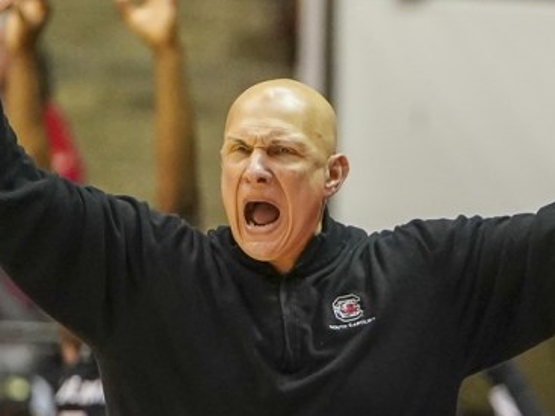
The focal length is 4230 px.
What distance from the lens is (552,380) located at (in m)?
19.1

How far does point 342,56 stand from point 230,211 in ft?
28.6

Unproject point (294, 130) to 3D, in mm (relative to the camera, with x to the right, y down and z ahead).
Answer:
(28, -128, 7045)

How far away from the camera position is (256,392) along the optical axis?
22.5 ft

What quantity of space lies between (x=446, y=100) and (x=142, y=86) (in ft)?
15.5

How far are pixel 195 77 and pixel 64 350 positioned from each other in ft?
27.7

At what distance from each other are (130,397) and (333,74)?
8762mm

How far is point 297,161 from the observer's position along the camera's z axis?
7.03 meters

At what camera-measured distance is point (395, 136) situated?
15772mm

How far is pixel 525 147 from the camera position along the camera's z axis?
623 inches

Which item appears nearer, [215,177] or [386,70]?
[386,70]

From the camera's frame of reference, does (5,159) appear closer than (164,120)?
Yes

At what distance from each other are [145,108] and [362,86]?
4482 mm

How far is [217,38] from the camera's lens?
66.3 feet

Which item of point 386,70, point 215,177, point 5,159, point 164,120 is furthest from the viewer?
point 215,177

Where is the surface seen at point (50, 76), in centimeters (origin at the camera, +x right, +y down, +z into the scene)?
(-93, -54, 1741)

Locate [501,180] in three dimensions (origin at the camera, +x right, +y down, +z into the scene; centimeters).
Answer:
(84, -10, 1580)

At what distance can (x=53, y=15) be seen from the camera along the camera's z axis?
2065 centimetres

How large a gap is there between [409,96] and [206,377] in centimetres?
892

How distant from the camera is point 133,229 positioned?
7071 mm

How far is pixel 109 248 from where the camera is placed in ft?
22.9

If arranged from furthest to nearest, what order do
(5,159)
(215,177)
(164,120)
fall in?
1. (215,177)
2. (164,120)
3. (5,159)

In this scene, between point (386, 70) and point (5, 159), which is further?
point (386, 70)
